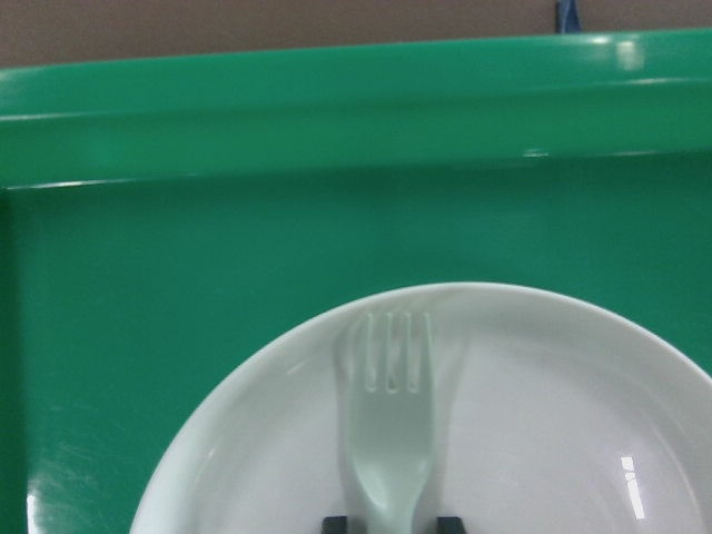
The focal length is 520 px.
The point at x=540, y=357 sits 0.151 m from the camera.
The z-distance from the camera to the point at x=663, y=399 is 0.147 m.
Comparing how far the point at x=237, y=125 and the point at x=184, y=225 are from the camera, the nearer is the point at x=237, y=125.
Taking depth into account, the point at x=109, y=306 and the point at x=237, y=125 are 0.071 m apart.
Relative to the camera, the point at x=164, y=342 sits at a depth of 0.160 m.
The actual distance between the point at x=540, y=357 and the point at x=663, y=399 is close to 0.036 m.
